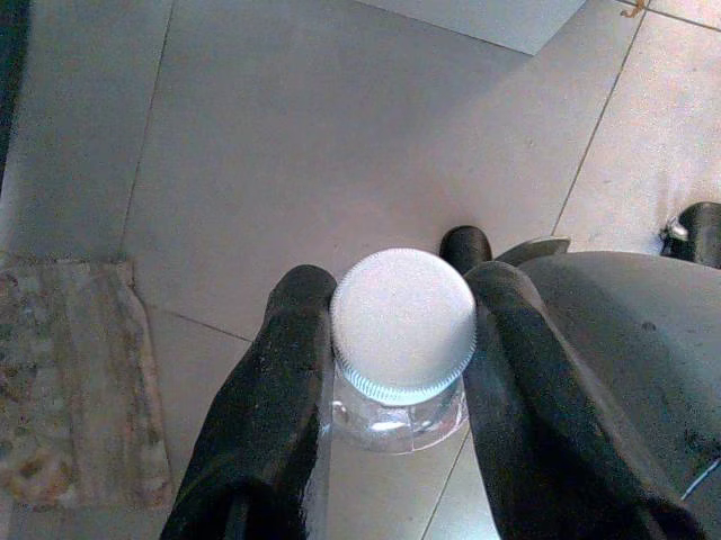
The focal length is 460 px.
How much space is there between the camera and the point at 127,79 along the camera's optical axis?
24.43 inches

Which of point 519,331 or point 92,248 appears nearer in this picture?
point 519,331

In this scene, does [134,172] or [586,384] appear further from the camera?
[134,172]

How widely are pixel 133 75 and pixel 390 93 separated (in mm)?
349

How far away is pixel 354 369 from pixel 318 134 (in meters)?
0.563

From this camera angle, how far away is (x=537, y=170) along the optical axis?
58.8 cm

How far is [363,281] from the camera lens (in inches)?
3.39

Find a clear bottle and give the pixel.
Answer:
(402, 326)

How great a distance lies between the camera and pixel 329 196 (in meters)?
0.616

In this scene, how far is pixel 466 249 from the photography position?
1.926 feet

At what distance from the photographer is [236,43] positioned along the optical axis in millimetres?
601

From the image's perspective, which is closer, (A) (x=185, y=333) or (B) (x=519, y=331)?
(B) (x=519, y=331)

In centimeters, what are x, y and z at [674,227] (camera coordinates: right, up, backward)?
(39.6, 5.3, -58.4)

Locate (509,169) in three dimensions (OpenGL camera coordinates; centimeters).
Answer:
(18.7, 12.9, -59.0)

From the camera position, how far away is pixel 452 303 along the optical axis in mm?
85

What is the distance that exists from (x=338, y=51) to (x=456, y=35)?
0.492ft

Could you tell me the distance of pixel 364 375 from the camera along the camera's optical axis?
0.081 m

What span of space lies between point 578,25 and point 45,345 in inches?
33.29
